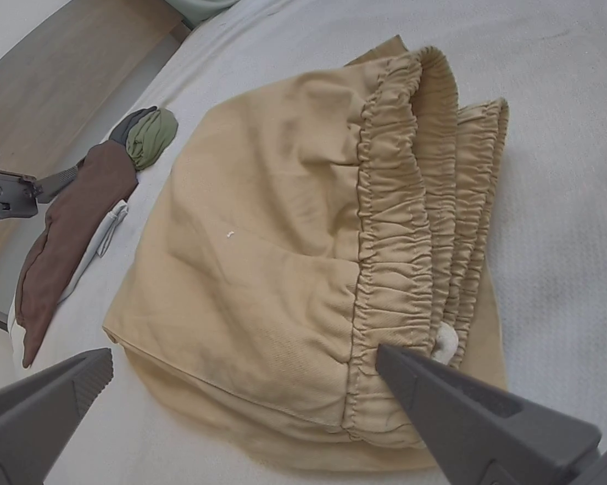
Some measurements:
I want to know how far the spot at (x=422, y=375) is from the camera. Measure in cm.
About 8 centimetres

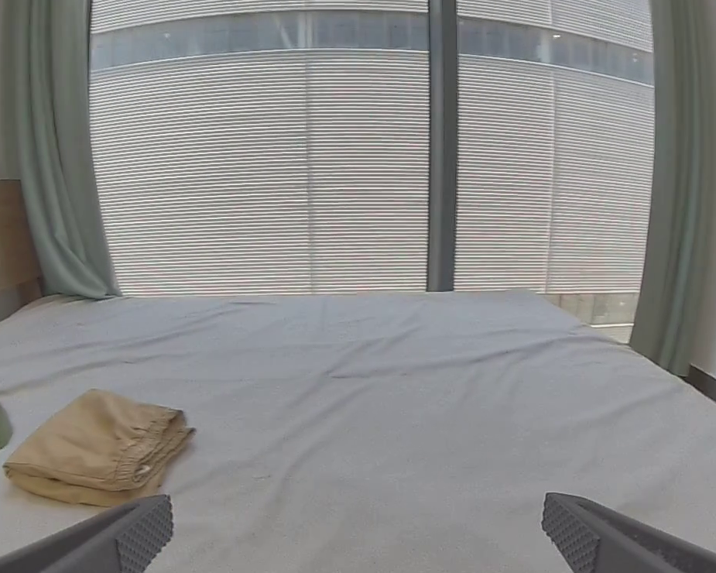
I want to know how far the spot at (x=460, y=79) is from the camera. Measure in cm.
About 139 centimetres

